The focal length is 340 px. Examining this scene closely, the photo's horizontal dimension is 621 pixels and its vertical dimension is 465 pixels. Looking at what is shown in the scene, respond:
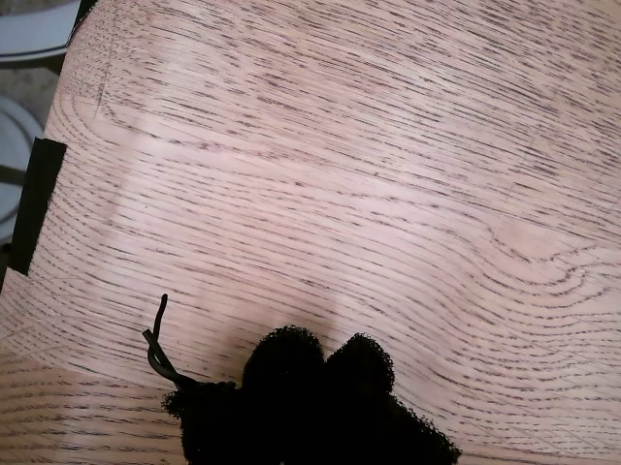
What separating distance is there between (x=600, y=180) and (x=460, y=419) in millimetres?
91

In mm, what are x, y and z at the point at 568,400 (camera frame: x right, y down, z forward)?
(85, 57, 111)

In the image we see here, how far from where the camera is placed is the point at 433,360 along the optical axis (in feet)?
0.359

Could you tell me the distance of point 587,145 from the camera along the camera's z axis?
0.111 meters

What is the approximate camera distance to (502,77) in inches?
4.25

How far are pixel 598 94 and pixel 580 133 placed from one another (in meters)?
0.015

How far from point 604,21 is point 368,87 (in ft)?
0.274

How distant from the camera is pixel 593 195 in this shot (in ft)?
0.364

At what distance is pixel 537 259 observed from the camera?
11.3cm

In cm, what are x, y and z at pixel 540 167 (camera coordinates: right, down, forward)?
(7.4, -2.0, 10.9)

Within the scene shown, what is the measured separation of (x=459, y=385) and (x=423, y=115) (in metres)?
0.087

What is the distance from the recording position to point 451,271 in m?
0.111

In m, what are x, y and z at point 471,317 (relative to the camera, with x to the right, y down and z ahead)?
(0.052, 0.029, 0.110)

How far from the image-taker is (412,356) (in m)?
0.108

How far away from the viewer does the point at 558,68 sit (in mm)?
109

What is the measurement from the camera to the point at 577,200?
111mm

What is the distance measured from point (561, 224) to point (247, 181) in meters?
0.104

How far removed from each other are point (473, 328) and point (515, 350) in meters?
0.015
